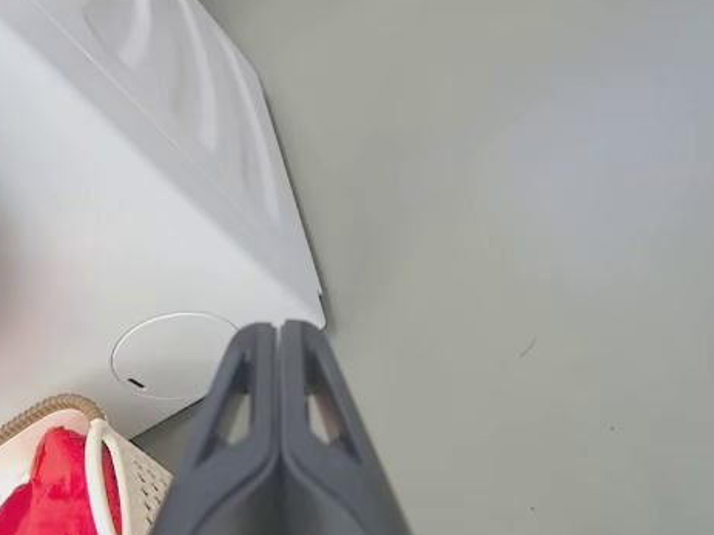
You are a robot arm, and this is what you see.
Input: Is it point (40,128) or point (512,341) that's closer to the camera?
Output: point (40,128)
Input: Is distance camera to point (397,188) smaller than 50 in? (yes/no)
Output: Yes
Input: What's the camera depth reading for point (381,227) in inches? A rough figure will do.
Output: 25
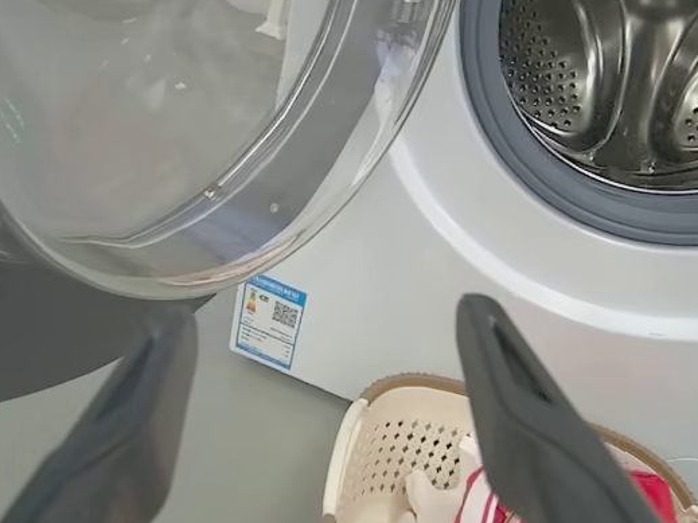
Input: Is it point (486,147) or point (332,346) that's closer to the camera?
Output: point (486,147)
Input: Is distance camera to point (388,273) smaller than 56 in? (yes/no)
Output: Yes
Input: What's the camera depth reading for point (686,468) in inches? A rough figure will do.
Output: 23
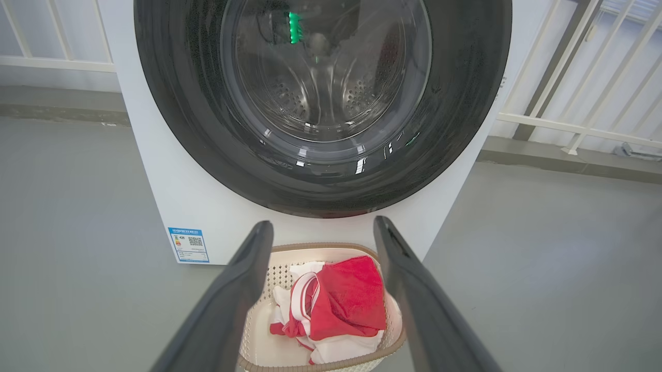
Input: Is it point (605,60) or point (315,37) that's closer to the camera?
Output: point (315,37)
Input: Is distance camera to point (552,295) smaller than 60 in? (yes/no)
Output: Yes
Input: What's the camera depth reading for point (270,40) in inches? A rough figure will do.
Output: 13
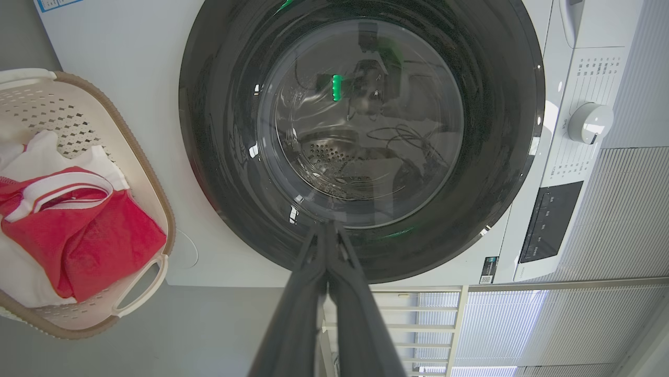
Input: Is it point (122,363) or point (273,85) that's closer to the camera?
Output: point (273,85)
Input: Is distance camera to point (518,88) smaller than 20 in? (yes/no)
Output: Yes
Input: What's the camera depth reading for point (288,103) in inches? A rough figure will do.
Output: 14
